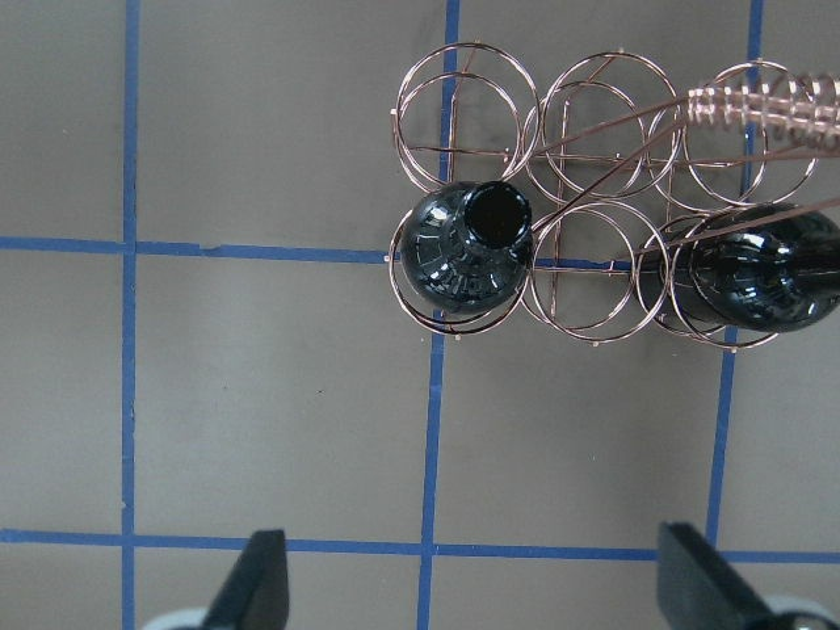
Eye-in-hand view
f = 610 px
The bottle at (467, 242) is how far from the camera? Approximately 232 mm.
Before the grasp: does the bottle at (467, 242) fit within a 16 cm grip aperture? Yes.
